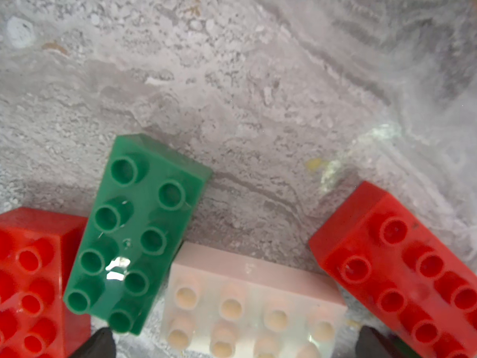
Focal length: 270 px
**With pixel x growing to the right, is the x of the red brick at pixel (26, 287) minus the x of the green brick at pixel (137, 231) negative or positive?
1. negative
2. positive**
1

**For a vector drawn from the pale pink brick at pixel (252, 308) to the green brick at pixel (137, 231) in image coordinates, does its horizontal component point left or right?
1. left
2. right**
1

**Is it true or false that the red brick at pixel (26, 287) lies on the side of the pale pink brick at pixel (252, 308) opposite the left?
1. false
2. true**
1

